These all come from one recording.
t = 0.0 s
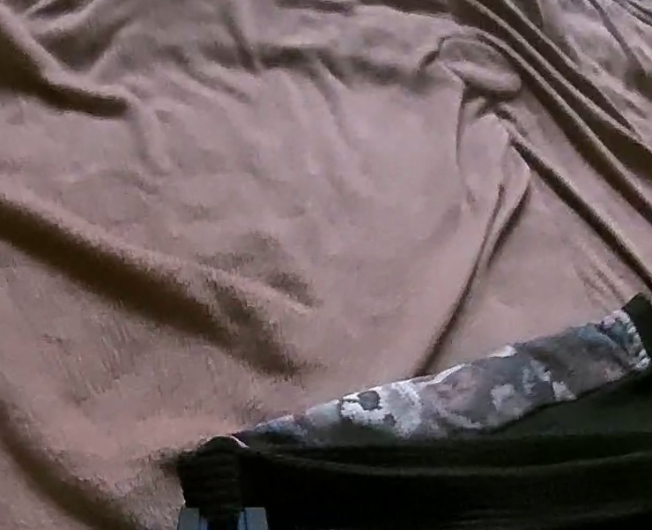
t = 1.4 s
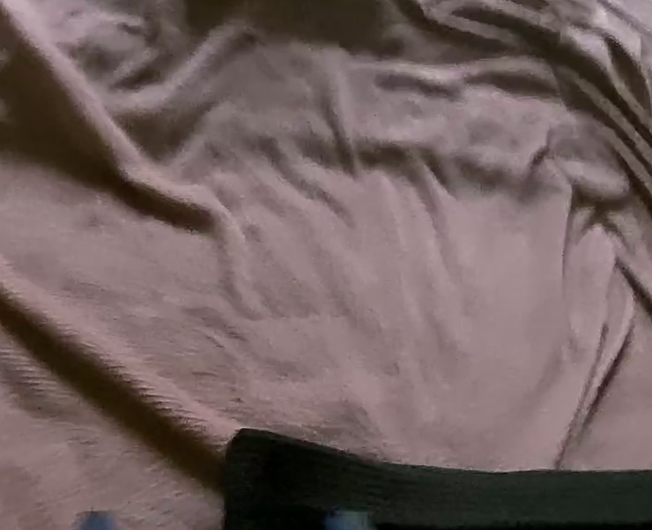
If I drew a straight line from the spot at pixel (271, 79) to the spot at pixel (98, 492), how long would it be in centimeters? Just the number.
21.1

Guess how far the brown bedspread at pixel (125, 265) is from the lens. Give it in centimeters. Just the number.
18.6

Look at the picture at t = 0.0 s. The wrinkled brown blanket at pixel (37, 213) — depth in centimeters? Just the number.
16.0

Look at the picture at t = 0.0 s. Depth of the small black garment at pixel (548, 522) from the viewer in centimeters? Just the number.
12.5

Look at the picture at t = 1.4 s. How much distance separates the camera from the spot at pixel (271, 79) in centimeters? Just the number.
26.5

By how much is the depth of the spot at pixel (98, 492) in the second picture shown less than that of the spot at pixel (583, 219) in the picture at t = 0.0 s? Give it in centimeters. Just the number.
12.7

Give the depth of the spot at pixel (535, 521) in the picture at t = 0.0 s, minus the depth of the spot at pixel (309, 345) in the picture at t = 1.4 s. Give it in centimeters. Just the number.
-5.4

